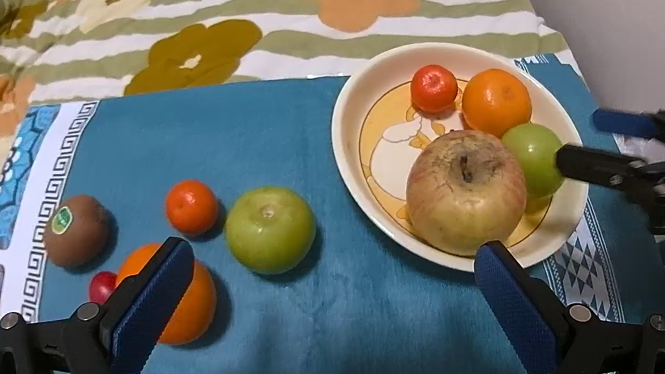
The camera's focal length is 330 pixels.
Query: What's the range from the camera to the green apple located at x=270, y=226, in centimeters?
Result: Looks like 16.8 centimeters.
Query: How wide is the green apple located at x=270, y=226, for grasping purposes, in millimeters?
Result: Somewhere near 48 millimeters.
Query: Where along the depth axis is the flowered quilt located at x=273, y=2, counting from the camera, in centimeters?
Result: Roughly 69.6 centimeters.
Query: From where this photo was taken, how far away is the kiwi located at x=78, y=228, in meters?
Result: It's roughly 0.172 meters from the lens.
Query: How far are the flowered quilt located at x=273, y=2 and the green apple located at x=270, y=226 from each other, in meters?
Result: It's about 0.652 meters.
